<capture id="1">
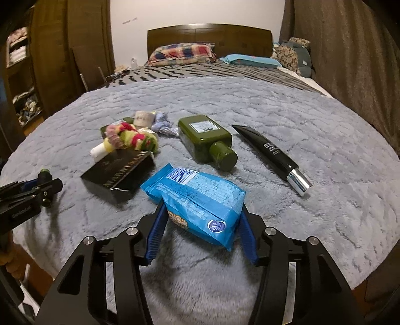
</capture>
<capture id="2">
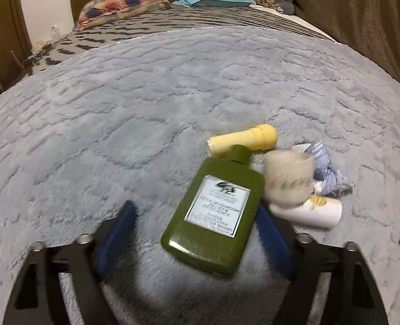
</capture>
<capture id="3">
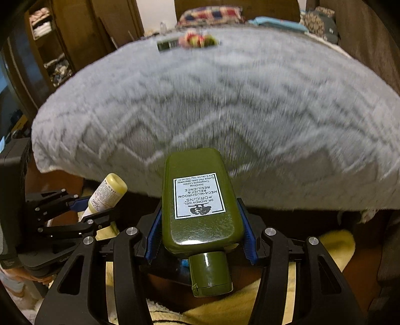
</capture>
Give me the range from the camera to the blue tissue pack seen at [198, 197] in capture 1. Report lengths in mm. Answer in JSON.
{"estimate_mm": 107}

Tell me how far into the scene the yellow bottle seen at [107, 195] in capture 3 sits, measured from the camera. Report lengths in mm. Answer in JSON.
{"estimate_mm": 135}

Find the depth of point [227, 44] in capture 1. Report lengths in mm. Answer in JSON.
{"estimate_mm": 1324}

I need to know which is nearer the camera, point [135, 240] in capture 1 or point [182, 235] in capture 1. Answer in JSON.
{"estimate": "point [135, 240] in capture 1"}

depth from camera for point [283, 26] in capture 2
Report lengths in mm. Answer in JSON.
{"estimate_mm": 597}

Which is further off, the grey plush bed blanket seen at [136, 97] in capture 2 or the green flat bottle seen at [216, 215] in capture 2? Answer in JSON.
{"estimate": "grey plush bed blanket"}

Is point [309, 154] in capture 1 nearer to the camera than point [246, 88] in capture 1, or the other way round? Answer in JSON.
{"estimate": "point [309, 154] in capture 1"}

